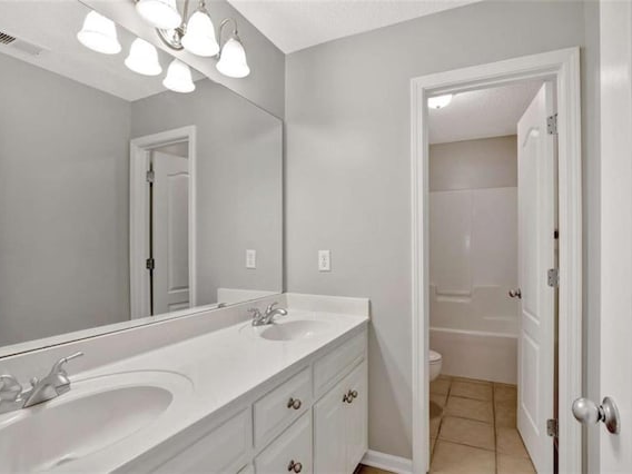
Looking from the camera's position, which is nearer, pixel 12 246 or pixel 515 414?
pixel 12 246

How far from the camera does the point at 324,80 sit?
2.05 meters

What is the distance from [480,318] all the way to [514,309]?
0.34 meters

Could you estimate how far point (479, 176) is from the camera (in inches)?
143

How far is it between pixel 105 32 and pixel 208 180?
676mm

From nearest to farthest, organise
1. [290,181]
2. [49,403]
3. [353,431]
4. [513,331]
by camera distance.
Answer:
[49,403]
[353,431]
[290,181]
[513,331]

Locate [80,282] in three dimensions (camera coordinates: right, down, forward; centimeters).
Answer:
(-79, 15, 117)

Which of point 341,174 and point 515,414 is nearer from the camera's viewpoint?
point 341,174

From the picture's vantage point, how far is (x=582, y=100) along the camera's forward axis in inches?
57.0

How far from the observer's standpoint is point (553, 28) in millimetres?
1507

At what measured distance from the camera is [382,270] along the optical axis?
1.87m

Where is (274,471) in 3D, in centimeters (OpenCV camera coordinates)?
(-13, 74, 109)

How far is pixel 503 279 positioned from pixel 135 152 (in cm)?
350

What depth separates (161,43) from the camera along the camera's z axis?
144cm

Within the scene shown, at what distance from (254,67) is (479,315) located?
3154mm

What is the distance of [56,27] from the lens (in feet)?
3.63

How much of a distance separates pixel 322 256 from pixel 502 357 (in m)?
2.23

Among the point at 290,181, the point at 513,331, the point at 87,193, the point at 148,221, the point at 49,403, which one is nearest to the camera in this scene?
the point at 49,403

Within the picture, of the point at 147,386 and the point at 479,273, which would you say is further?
the point at 479,273

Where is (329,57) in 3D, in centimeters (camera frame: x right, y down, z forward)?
(9, -107, 203)

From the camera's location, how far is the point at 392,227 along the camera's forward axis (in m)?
1.84

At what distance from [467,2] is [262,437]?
2094 mm

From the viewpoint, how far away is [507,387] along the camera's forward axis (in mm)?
2946
